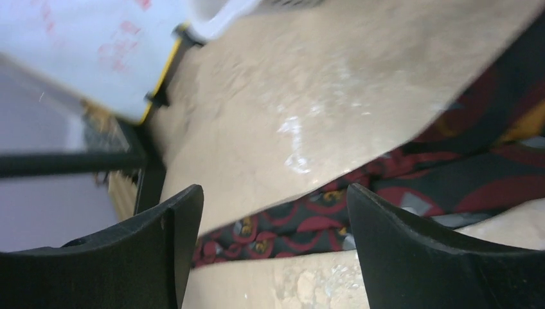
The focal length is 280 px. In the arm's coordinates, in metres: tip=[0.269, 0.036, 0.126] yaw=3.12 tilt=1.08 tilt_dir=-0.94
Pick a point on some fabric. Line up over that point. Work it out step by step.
Fabric: pixel (466, 170)
Spot straight below the gripper: (380, 167)
Offset right in the image ≈ 0.062 m
Offset up in the image ≈ 0.005 m
Image right, in the arm's axes = (cos(yaw), sin(yaw)) = (cos(3.12), sin(3.12)) = (-1.000, 0.022)
Image up, in the arm's axes = (-sin(yaw), cos(yaw)) = (-0.022, -1.000)
Move = offset right × image right + offset up × image up = 0.062 × (-1.000, 0.022) + 0.005 × (-0.022, -1.000) = (-0.062, -0.004) m
Target = tip + move = (0.269, 0.036) + (-0.062, -0.004) = (0.207, 0.032) m
Length of the move = √((-0.062)² + (-0.004)²) = 0.062 m
Lined up before moving (within 0.02 m)? 0.062 ≥ 0.02, so no
